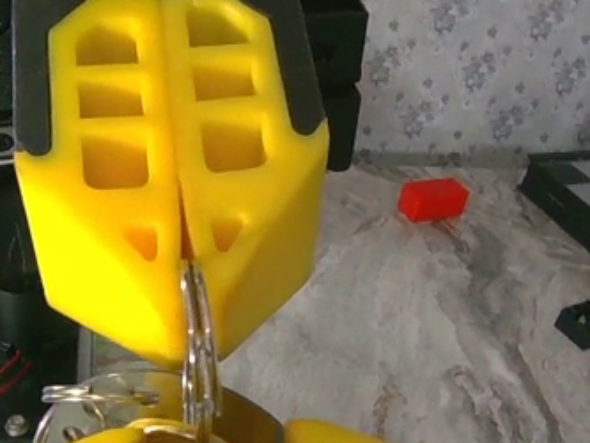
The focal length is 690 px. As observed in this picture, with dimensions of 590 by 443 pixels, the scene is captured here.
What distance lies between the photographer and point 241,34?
123 millimetres

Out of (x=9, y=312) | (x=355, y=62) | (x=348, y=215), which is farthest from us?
(x=348, y=215)

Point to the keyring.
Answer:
[197, 339]

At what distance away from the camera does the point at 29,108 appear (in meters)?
0.11

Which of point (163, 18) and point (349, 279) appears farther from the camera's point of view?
point (349, 279)

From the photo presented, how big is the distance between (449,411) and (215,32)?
44.0cm

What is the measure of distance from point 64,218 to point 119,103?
0.02 meters

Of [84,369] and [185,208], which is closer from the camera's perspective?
[185,208]

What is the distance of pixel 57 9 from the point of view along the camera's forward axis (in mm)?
118

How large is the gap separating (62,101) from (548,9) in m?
0.78

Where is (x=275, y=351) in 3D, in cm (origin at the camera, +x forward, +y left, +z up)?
(52.9, 1.6, -9.8)

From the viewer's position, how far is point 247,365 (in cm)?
51.2

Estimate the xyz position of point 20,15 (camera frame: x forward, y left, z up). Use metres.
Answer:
(0.116, 0.048, 0.037)

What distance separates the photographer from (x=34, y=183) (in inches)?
3.98

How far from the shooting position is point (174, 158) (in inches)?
4.22

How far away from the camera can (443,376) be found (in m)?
0.54

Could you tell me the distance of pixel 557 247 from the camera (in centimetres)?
71.2

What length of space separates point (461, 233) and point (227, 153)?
0.61 metres
